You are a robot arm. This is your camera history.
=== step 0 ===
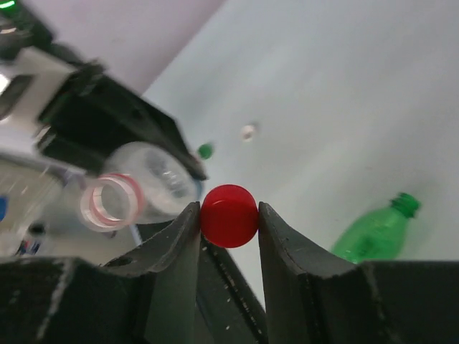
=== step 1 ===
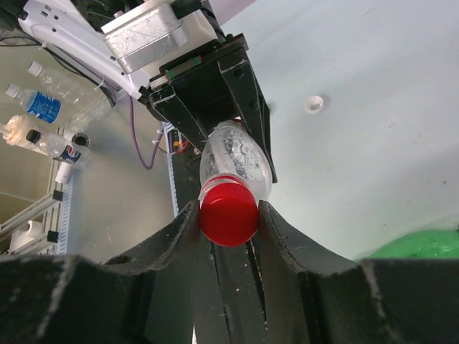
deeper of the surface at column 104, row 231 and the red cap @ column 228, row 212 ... The surface at column 104, row 231
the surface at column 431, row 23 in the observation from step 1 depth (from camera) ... 43.4 cm
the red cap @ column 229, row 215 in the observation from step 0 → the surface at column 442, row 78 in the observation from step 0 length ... 41.3 cm
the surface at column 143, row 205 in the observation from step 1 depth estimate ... 60.2 cm
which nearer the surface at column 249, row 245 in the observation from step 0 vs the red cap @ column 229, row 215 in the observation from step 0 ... The red cap @ column 229, row 215 in the observation from step 0
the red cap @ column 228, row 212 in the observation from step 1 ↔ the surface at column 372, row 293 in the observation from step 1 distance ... 10.8 cm
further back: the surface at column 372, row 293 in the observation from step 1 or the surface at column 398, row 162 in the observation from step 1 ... The surface at column 398, row 162 in the observation from step 1
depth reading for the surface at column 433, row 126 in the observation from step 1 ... 37.5 cm
